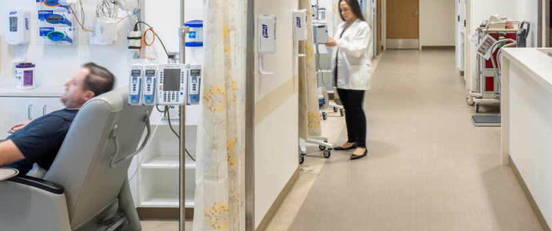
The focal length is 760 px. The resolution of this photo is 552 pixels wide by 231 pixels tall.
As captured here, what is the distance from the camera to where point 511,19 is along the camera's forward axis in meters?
10.2

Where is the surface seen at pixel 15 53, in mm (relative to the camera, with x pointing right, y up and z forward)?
(-1727, 416, 5224)

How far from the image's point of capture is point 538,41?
8.32m

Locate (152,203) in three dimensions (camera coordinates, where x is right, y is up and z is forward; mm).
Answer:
(-800, -573, 5032)

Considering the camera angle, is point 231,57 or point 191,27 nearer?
point 231,57

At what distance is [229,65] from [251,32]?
0.46m

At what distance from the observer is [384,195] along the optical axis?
18.2 feet

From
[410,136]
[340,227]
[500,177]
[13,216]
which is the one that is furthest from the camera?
[410,136]

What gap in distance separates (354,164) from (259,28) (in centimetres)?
267

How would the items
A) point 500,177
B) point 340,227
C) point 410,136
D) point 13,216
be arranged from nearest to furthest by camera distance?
1. point 13,216
2. point 340,227
3. point 500,177
4. point 410,136

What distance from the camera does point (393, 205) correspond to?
5.24 meters

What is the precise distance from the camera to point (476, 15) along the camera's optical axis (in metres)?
10.6

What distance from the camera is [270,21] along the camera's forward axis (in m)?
4.36

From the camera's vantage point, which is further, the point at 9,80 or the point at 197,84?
the point at 9,80

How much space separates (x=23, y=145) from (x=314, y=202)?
2.31m

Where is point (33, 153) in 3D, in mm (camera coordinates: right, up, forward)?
(-1122, -176, 3647)

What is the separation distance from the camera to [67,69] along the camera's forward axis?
517 centimetres

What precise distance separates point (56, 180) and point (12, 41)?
1889mm

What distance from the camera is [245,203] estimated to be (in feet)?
14.3

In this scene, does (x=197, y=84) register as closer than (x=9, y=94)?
Yes

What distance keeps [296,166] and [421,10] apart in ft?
51.9

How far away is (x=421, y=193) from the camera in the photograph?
5.54 m

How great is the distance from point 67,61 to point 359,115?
283 cm
